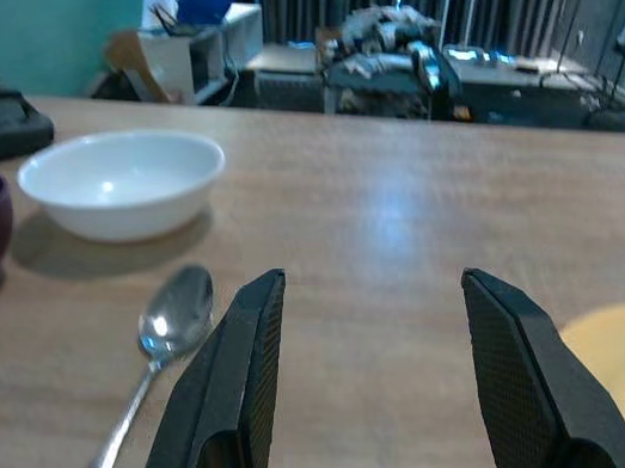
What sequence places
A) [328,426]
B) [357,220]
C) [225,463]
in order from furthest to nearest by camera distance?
[357,220] > [328,426] > [225,463]

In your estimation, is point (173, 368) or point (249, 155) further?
point (249, 155)

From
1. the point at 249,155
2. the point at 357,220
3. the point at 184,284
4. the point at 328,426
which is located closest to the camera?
the point at 328,426

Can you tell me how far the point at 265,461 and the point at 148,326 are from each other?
0.206m

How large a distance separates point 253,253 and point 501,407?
0.881 feet

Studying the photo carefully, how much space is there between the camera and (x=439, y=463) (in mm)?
203

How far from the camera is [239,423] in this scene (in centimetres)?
6.7

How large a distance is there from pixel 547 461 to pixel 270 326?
48 mm

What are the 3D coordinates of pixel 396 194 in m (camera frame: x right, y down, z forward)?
(0.077, -0.036, 0.434)

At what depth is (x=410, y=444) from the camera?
212mm

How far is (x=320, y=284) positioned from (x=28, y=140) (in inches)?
15.01

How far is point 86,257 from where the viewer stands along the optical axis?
33.4 cm

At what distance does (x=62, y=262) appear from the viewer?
32.9cm

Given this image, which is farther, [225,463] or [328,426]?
[328,426]

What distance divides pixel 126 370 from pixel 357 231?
195 millimetres

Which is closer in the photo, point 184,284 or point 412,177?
point 184,284

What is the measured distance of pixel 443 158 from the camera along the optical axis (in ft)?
1.680

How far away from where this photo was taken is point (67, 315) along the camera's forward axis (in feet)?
0.929

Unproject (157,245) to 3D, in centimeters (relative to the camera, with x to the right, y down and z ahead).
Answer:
(-11.1, 0.8, 34.7)

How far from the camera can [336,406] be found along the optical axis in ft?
0.753

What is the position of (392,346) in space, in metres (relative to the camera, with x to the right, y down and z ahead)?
(0.044, 0.062, 0.264)

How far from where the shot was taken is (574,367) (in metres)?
0.073

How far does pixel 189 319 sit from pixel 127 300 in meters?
0.049
